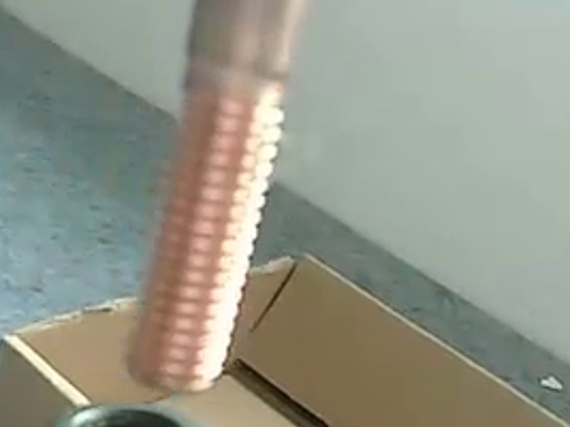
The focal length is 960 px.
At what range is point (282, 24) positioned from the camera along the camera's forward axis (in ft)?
0.28

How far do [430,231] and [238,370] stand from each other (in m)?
0.18

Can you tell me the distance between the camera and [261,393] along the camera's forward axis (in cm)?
37.6

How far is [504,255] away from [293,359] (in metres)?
0.18

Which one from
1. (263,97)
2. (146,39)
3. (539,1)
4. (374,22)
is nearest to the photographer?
(263,97)

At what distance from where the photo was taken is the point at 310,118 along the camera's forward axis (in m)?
0.57

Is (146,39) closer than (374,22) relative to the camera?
No

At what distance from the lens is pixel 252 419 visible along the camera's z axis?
1.183ft

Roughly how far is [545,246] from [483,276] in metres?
0.04

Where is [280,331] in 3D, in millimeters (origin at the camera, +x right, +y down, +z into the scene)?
(-1, 46, 376)

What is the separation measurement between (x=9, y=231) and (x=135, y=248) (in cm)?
6.1

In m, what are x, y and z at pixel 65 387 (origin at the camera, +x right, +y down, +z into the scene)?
(-0.059, 0.046, 0.250)

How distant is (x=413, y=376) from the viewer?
13.78 inches

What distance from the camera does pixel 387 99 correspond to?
534mm

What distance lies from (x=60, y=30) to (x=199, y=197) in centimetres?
62.6

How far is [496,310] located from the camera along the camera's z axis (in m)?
0.51

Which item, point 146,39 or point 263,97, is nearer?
point 263,97

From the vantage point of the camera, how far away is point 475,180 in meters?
0.51

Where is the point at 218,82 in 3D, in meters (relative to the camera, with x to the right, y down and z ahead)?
(-0.006, -0.011, 0.086)

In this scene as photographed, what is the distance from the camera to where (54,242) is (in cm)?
44.0

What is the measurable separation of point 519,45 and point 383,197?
0.11m

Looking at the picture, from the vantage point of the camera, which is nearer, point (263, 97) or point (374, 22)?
point (263, 97)

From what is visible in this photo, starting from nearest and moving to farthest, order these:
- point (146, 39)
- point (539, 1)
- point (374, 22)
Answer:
point (539, 1) < point (374, 22) < point (146, 39)
